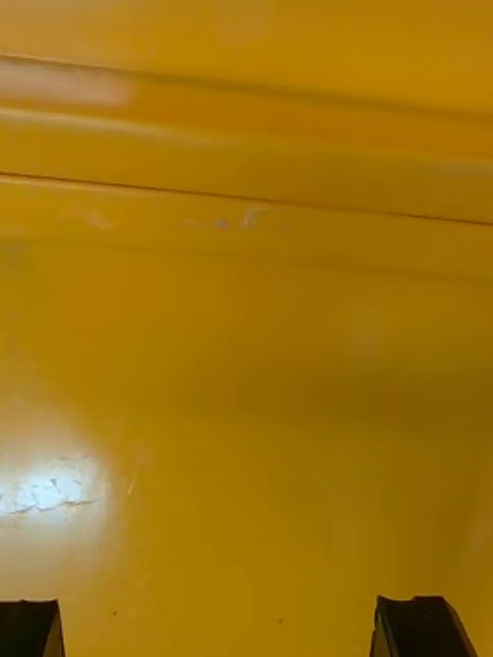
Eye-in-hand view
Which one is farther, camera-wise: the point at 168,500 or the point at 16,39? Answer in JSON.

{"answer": "point at 168,500"}

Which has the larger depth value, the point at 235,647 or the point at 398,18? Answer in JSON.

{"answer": "point at 235,647"}

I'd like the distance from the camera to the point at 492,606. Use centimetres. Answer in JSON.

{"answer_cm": 30.9}

